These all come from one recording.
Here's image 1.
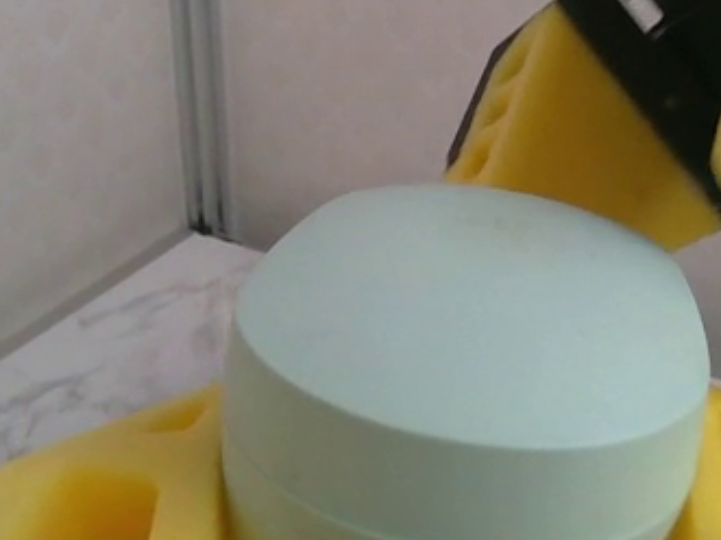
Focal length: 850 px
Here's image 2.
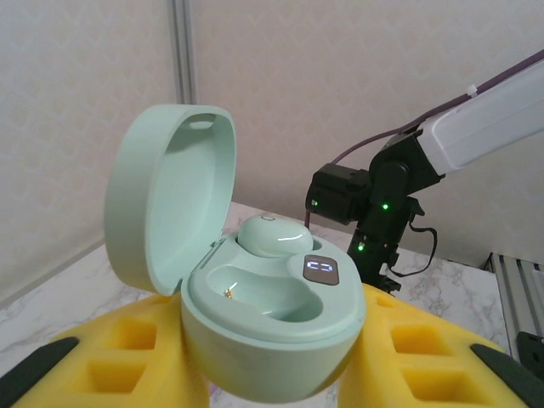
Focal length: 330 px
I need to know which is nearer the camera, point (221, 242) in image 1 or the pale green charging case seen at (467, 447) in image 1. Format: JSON {"value": "pale green charging case seen at (467, 447) in image 1"}
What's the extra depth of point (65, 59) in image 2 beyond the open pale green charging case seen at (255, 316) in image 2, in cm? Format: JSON {"value_cm": 46.8}
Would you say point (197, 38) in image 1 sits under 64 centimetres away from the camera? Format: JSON {"value": false}
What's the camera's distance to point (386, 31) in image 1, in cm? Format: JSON {"value_cm": 74.6}
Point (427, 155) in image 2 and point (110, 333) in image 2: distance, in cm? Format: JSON {"value_cm": 34.0}
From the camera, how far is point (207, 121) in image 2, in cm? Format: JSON {"value_cm": 8.5}
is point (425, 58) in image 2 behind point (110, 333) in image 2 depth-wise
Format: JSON {"value": true}
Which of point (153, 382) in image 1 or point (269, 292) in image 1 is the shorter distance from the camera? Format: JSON {"value": "point (269, 292) in image 1"}
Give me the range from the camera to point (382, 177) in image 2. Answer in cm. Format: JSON {"value_cm": 35.8}
